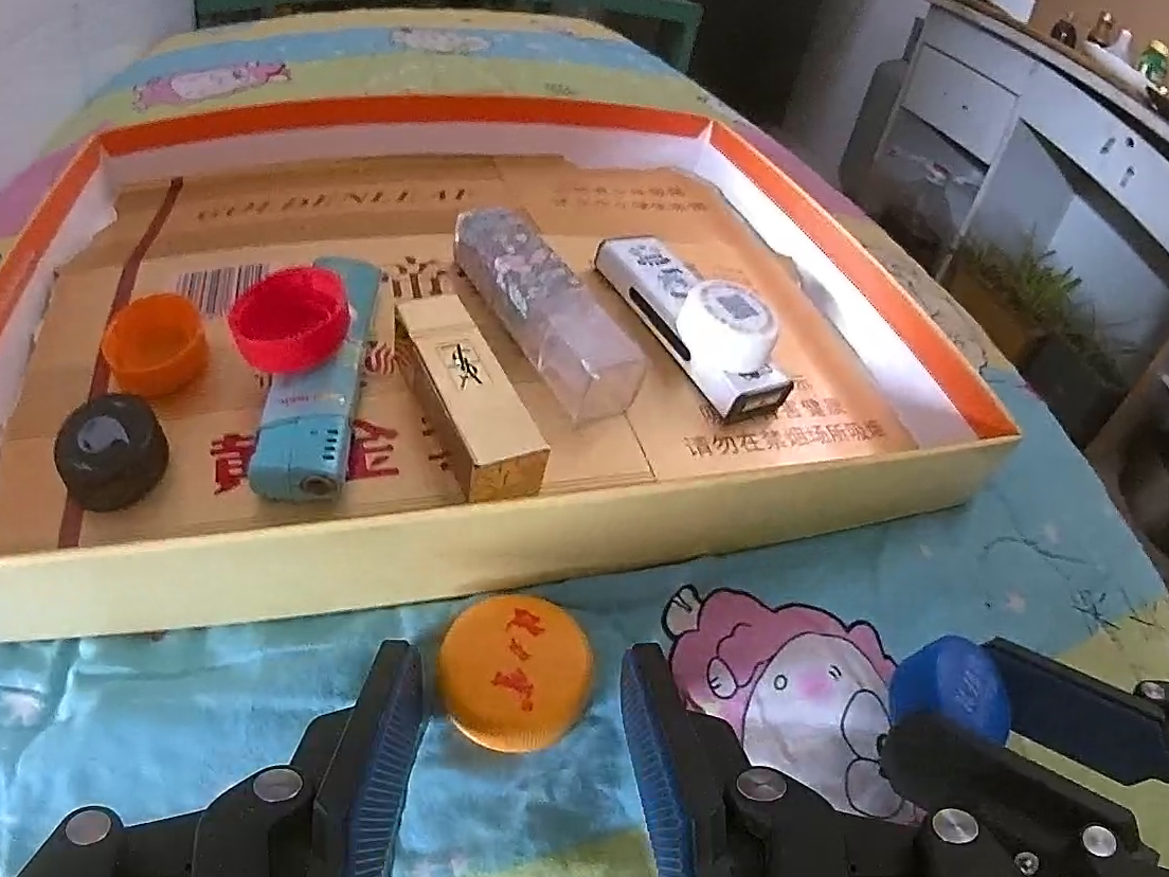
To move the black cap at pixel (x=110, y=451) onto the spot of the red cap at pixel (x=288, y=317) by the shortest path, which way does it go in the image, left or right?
right
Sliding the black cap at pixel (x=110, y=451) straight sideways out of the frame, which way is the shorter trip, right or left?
left
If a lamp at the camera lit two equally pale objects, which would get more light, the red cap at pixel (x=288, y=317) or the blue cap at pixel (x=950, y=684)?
the blue cap
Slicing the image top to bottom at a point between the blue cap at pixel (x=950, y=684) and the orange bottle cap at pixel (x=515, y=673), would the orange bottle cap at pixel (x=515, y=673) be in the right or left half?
left
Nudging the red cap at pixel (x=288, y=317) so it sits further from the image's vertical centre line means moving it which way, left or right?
left
